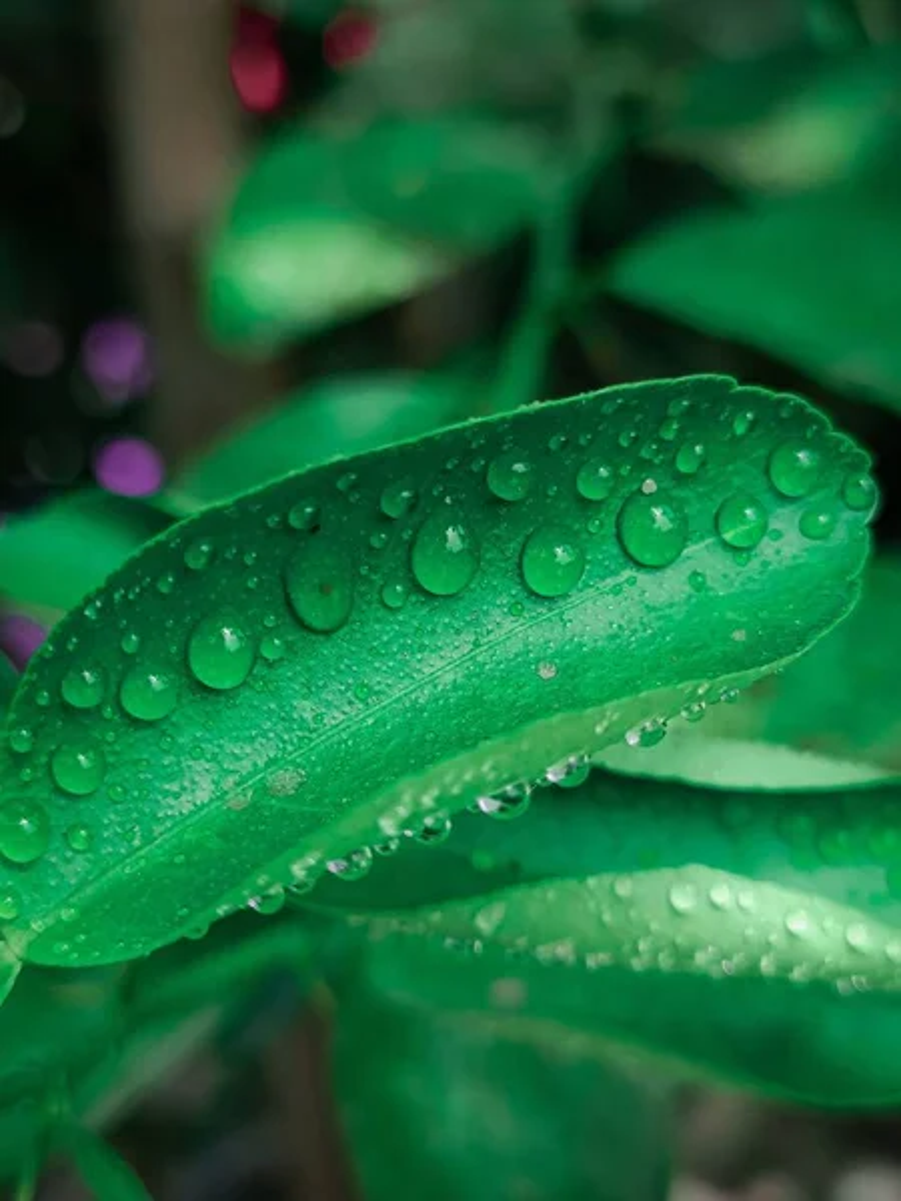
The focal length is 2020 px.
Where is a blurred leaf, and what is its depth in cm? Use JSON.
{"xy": [363, 219], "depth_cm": 20.3}
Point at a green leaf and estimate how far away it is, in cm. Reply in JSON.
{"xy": [487, 1113], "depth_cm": 15.4}
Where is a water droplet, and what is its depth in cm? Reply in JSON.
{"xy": [445, 555], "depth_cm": 10.0}
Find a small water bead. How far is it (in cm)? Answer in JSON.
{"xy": [321, 585], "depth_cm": 9.9}
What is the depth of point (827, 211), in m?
0.171
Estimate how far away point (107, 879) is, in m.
0.098
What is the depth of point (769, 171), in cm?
19.4
